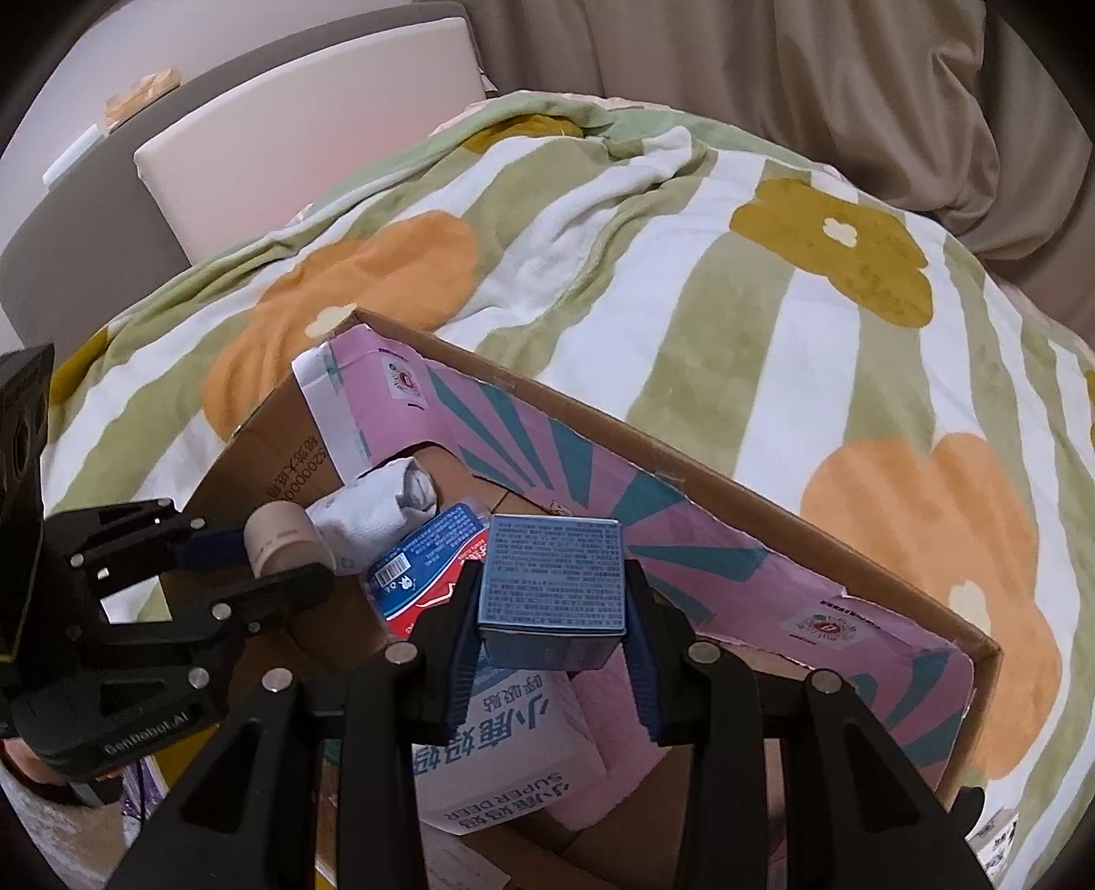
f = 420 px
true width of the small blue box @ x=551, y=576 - 4 cm
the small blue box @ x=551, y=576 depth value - 10 cm
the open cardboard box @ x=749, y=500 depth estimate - 11 cm
